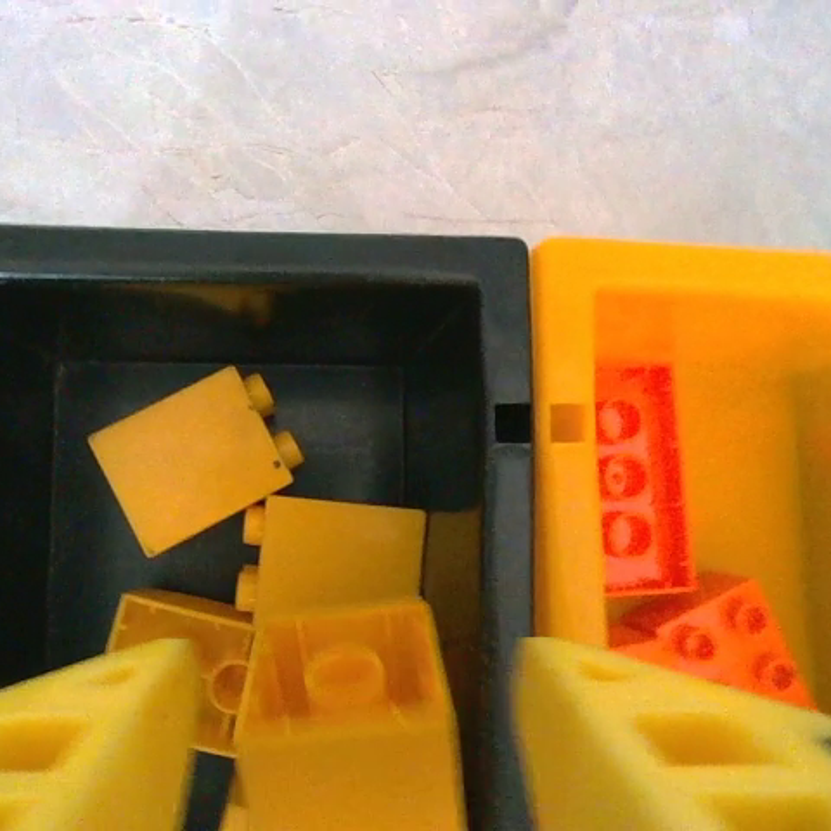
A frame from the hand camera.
For alignment with the orange lego seen at column 184, row 463, the direction of travel is left.
Depth-wise, along the approach, the orange lego seen at column 184, row 463 lies in front of the fingers by 70 mm.
